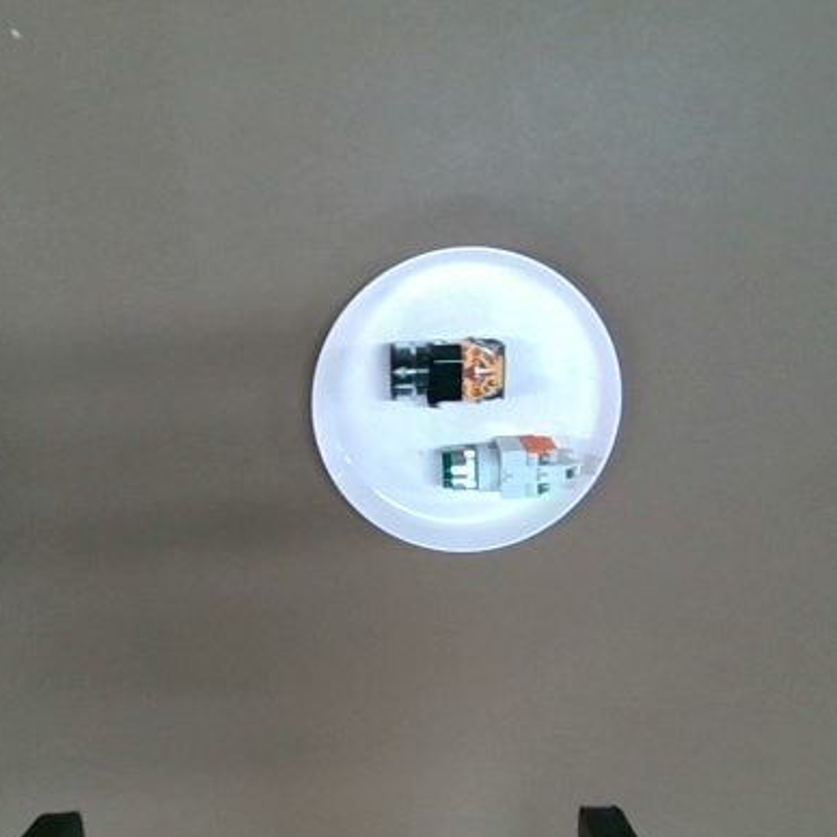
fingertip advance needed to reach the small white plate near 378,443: 368 mm
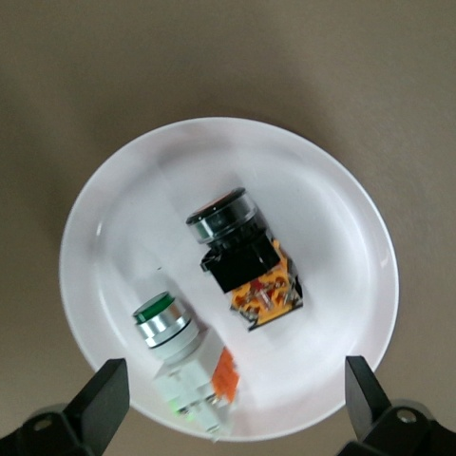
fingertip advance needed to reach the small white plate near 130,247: 55 mm
